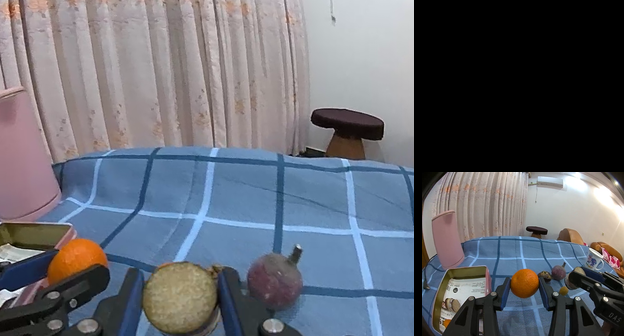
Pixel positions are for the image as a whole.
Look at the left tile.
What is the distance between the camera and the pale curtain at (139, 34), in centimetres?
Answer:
About 113.9 cm.
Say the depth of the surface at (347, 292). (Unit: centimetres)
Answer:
I'd say 21.4 cm.
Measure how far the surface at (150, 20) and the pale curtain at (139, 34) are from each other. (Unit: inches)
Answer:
I'd say 4.7 in.
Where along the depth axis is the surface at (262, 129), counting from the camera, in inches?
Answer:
Close to 79.4 in.
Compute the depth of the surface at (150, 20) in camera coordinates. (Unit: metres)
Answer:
I'd say 1.175 m.
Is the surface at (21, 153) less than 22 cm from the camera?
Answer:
No
